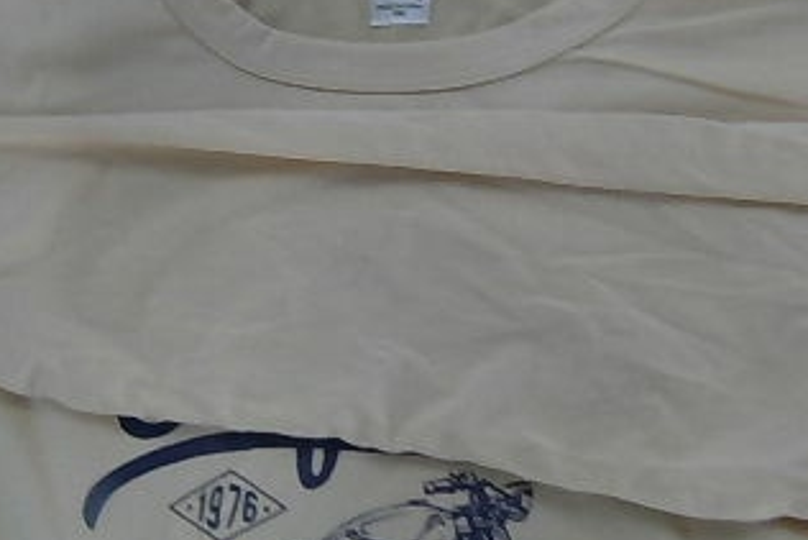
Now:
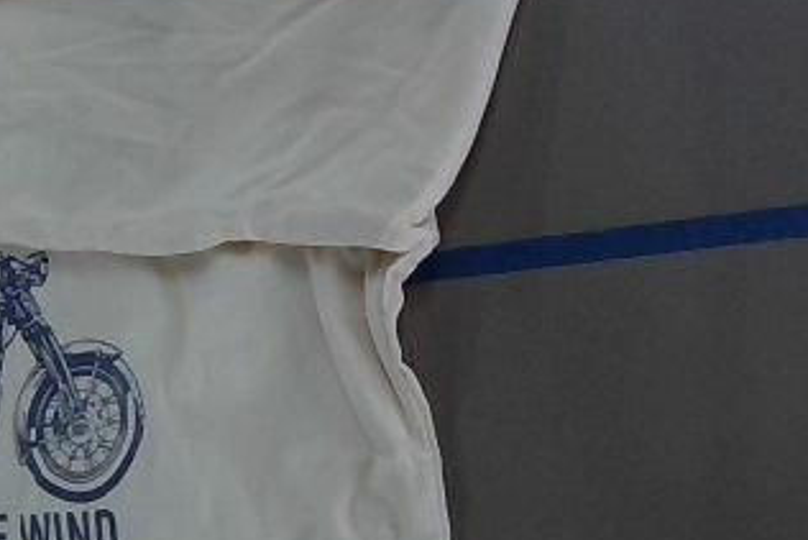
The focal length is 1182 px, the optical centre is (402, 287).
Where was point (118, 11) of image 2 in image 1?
[667, 226]
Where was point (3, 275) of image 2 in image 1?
[473, 501]
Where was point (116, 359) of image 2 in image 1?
out of view
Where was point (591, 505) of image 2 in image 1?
out of view
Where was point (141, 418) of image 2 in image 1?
out of view
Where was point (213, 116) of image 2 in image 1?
[778, 365]
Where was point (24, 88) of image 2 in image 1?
[537, 292]
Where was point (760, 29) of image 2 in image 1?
out of view
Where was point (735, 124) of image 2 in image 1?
out of view
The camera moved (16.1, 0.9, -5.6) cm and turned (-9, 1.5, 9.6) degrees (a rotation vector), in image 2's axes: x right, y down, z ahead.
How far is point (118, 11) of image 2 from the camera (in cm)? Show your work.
Same point in image 1: (667, 226)
Lens distortion: small
Without the rotation = (667, 226) rotated by (9, -1.5, -9.6) degrees = (611, -4)
Parallax in x = 611 - 118 = 493 px
Pixels from centre = 611 - 402 = 209 px
Depth = (focal length * move right - pixels from centre * move ahead) / parallax = (1182 * 16.1 - 209 * (-5.6)) / 493 = (19030.2 - (-1170.4)) / 493 = 20200.6 / 493 = 41.0 cm
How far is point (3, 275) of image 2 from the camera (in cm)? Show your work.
Same point in image 1: (473, 501)
Lens distortion: small
Without the rotation = (473, 501) rotated by (9, -1.5, -9.6) degrees = (460, 302)
Parallax in x = 460 - 3 = 457 px
Pixels from centre = 460 - 402 = 58 px
Depth = (focal length * move right - pixels from centre * move ahead) / parallax = (1182 * 16.1 - 58 * (-5.6)) / 457 = (19030.2 - (-324.8)) / 457 = 19355 / 457 = 42.4 cm
